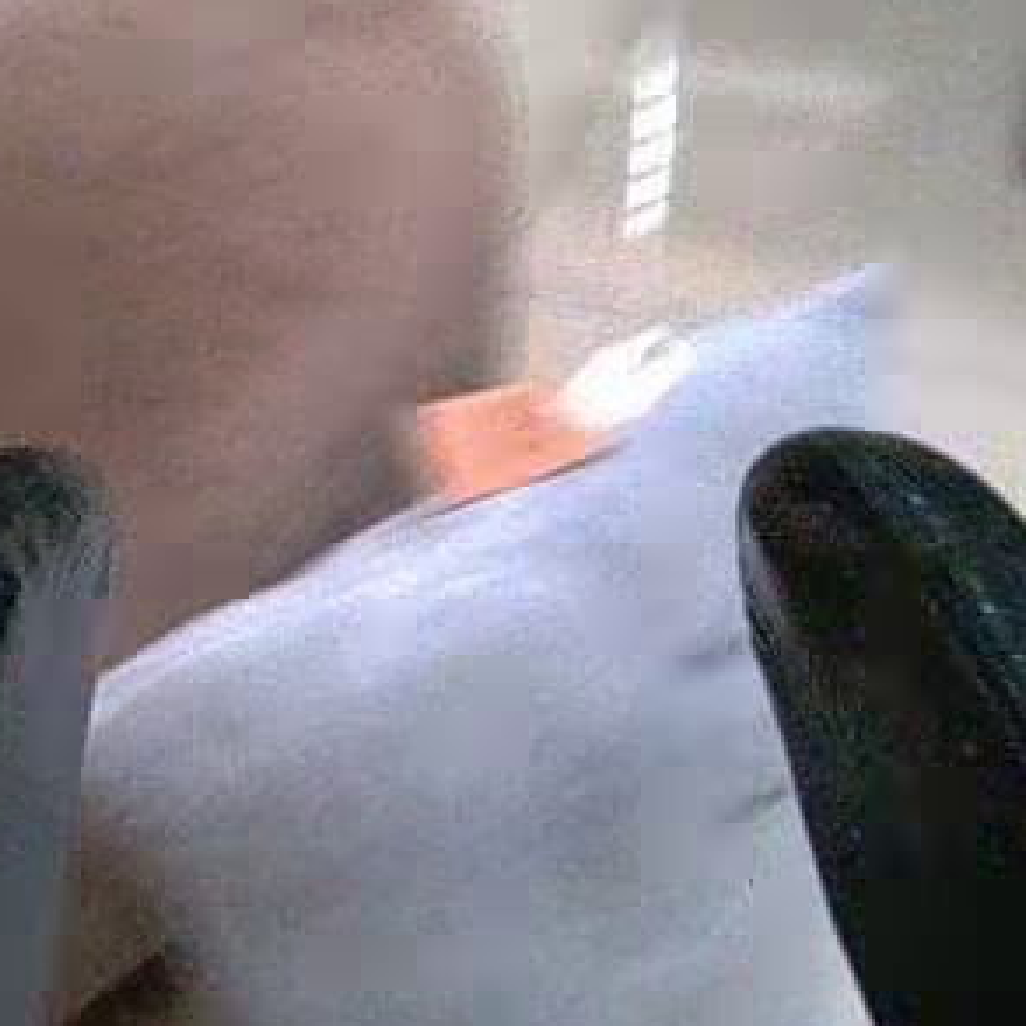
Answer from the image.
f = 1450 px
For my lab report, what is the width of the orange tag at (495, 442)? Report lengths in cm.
around 4.2 cm
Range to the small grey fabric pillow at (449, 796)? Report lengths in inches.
around 14.1 in
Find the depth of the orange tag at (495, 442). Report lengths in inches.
around 16.3 in
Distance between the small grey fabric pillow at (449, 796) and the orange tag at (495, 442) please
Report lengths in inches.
around 4.1 in
